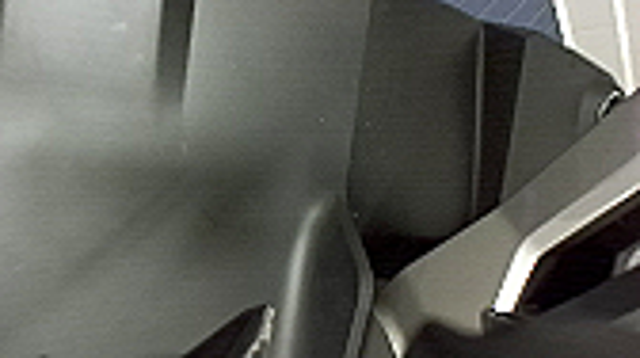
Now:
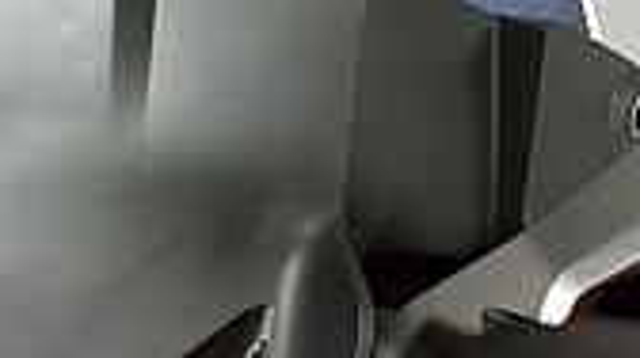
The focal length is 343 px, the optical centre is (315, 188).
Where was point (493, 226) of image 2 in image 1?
[474, 212]
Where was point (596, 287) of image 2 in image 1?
[551, 250]
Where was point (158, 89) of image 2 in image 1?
[193, 81]
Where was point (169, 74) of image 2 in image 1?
[204, 67]
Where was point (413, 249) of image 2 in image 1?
[404, 230]
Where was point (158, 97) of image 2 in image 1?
[193, 87]
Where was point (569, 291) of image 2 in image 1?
[531, 253]
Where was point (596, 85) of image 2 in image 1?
[568, 89]
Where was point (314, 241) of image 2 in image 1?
[320, 220]
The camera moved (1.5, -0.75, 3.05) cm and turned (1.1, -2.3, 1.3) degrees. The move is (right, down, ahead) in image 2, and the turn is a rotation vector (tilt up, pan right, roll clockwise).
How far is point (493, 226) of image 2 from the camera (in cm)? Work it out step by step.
In image 1: (474, 212)
Lens distortion: small
Corrected for the turn = (474, 212) rotated by (-1.1, 2.3, -1.3) degrees = (492, 215)
Shift in y = 215 − 226 = -11 px
Pixels from centre = 215 − 188 = 27 px
Depth = (focal length × move down − pixels from centre × move ahead) ÷ shift = (343 × (-0.75) − 27 × 3.05) ÷ (-11) = (-257.25 − 82.35) ÷ (-11) = -339.6 ÷ (-11) = 30.9 cm
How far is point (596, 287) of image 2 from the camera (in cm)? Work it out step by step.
In image 1: (551, 250)
Lens distortion: small
Corrected for the turn = (551, 250) rotated by (-1.1, 2.3, -1.3) degrees = (574, 253)
Shift in y = 253 − 287 = -34 px
Pixels from centre = 253 − 188 = 65 px
Depth = (focal length × move down − pixels from centre × move ahead) ÷ shift = (343 × (-0.75) − 65 × 3.05) ÷ (-34) = (-257.25 − 198.25) ÷ (-34) = -455.5 ÷ (-34) = 13.4 cm
